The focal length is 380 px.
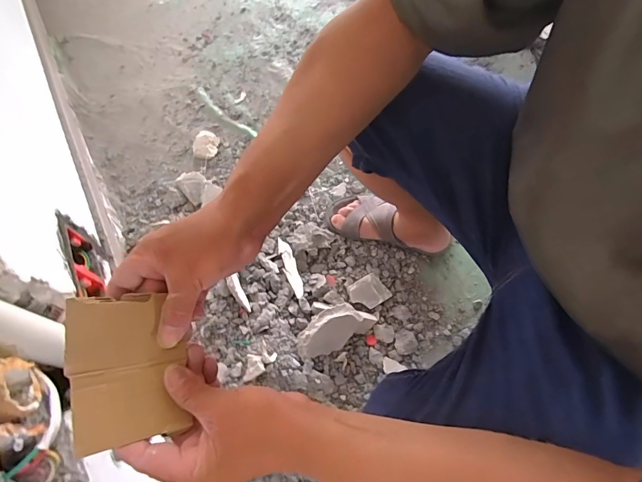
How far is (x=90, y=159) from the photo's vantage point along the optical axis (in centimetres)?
89.5

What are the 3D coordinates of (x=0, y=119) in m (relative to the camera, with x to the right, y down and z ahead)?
(-1.366, -0.517, 1.602)

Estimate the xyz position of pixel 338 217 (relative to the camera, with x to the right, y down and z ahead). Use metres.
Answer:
(0.037, -0.050, 0.801)

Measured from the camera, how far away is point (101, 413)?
0.268 meters

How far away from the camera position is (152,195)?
0.860 metres

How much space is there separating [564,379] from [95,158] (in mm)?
1003

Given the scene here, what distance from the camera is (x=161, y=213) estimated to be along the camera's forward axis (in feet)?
2.734

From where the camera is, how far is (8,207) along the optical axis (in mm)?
1829

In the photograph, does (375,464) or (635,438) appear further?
(635,438)

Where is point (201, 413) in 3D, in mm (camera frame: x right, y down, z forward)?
(-89, 130, 282)

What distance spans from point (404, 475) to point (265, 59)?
41.93 inches

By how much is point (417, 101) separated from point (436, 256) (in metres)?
0.459

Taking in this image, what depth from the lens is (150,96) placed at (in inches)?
40.06

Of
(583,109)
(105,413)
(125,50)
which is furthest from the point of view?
(125,50)

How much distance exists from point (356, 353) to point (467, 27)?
557 mm

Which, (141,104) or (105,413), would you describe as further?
(141,104)

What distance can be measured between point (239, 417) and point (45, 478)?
234 mm

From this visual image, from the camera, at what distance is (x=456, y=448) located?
0.893 ft

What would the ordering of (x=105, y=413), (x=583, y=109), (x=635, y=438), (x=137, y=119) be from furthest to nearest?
1. (x=137, y=119)
2. (x=635, y=438)
3. (x=105, y=413)
4. (x=583, y=109)

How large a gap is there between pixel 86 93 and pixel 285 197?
37.62 inches

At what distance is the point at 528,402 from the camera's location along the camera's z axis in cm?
32.7

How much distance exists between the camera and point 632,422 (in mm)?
320
